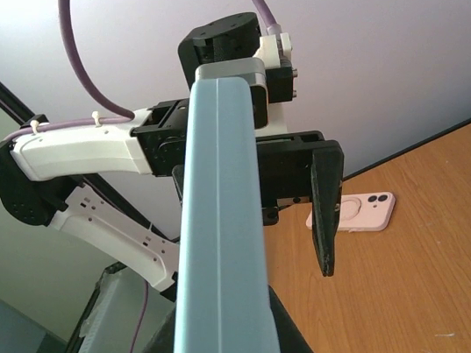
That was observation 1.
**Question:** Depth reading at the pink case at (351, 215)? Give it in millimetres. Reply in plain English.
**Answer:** 591 mm, roughly.

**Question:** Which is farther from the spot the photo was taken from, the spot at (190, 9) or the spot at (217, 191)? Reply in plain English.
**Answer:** Looks like the spot at (190, 9).

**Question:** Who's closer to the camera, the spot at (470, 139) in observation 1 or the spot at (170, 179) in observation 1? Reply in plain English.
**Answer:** That's the spot at (470, 139) in observation 1.

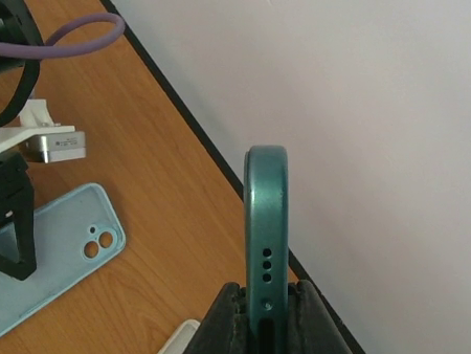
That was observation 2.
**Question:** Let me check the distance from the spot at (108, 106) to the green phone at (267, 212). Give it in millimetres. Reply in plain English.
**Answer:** Somewhere around 457 mm.

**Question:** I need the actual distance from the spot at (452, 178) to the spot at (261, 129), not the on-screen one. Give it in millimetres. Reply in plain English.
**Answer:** About 230 mm.

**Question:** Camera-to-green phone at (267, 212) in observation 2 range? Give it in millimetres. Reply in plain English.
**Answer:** Maybe 79 mm.

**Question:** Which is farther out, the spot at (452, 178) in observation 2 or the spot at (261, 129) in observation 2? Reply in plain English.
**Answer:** The spot at (261, 129) in observation 2 lies farther out.

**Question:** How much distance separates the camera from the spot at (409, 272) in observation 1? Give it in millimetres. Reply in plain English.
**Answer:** I'd estimate 465 mm.

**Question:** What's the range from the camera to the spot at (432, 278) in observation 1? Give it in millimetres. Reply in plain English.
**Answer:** I'd say 441 mm.

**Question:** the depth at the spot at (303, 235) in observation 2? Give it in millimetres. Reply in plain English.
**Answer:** Approximately 544 mm.

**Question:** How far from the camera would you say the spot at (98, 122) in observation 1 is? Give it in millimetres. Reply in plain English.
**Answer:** Roughly 375 mm from the viewpoint.

